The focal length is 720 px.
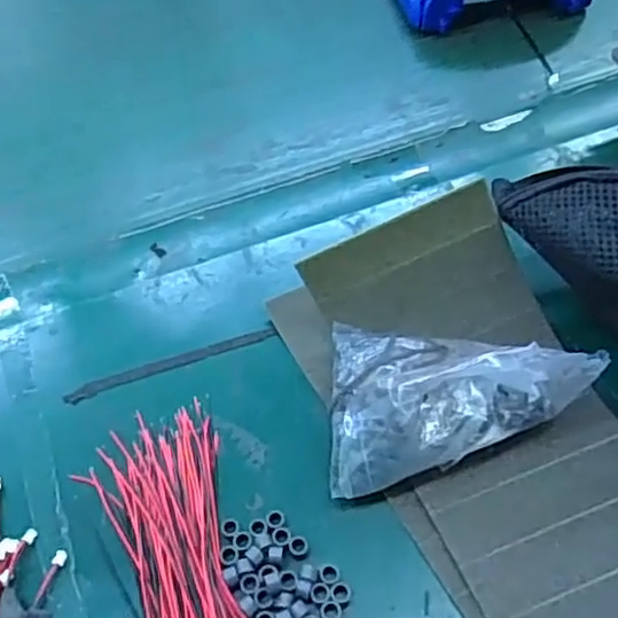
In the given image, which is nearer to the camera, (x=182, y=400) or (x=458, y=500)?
(x=458, y=500)

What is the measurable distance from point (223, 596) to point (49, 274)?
26.4 centimetres

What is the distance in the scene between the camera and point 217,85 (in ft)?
2.105

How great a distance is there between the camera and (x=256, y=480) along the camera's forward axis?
40.3 centimetres

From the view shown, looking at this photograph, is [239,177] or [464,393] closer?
[464,393]

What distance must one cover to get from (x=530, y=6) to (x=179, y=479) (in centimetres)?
54.3

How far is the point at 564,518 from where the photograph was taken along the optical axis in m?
0.381

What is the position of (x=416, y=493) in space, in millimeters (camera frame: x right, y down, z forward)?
(57, 99, 391)

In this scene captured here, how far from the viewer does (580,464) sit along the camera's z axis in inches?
15.63

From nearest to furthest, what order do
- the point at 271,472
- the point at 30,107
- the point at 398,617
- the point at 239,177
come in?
the point at 398,617
the point at 271,472
the point at 239,177
the point at 30,107

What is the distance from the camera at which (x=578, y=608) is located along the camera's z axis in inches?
13.91

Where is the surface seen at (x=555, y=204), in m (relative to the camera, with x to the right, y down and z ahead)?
(0.138, -0.059, 0.412)

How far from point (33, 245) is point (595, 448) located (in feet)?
1.302

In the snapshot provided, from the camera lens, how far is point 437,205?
432 mm

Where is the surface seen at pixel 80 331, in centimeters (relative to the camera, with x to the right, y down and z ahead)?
(-15.3, 1.5, 47.0)

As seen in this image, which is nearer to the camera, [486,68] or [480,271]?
[480,271]

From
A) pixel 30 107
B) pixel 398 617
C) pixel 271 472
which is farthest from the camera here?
pixel 30 107

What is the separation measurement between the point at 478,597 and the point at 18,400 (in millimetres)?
288

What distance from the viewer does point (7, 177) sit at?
1.878ft

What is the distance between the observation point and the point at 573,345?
44.3cm

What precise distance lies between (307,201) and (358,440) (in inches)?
8.74

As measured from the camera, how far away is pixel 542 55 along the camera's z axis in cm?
64.6

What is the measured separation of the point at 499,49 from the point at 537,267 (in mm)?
306
